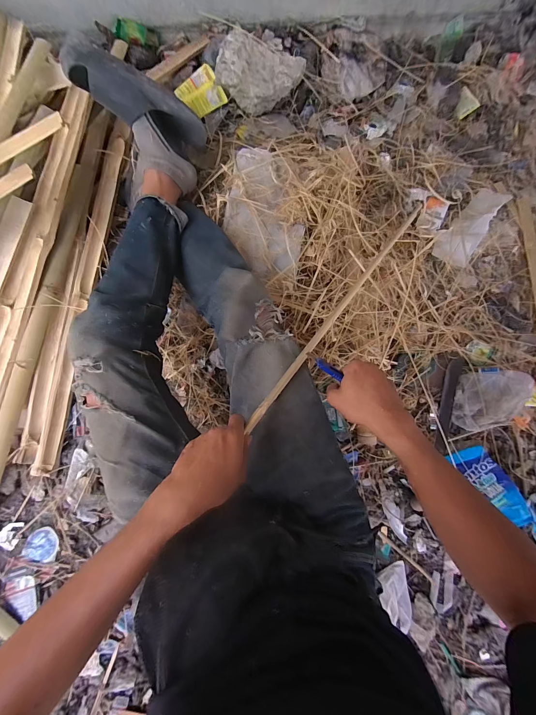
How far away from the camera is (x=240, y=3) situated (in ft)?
2.591

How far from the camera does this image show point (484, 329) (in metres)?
0.788

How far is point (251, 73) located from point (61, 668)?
3.808ft

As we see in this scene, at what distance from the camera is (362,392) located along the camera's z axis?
404 mm

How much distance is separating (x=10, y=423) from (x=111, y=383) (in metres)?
0.378

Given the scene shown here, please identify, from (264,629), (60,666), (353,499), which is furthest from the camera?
(353,499)

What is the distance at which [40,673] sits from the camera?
246 mm

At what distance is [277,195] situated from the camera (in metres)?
0.697

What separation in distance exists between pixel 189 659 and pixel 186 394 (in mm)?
482

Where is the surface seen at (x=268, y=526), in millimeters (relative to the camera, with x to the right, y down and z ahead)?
(0, 221, 377)

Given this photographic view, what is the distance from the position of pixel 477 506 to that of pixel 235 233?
664mm

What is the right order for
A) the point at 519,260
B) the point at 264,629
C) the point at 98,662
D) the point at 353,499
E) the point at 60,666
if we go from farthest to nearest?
the point at 519,260 → the point at 98,662 → the point at 353,499 → the point at 264,629 → the point at 60,666

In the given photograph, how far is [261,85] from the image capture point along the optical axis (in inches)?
30.79

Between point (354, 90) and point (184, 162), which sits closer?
point (184, 162)

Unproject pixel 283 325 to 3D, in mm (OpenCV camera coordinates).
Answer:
(39, -82, 747)

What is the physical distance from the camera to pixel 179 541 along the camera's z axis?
378mm

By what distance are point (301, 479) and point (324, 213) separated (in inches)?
23.89

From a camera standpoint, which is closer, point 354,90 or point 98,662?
point 98,662

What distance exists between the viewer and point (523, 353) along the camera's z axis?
0.780 meters

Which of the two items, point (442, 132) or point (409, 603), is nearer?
point (409, 603)

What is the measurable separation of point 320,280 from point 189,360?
382 millimetres

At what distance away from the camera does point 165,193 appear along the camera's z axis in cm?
64.9

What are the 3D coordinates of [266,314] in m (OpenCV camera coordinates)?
(-0.003, -0.074, 0.499)
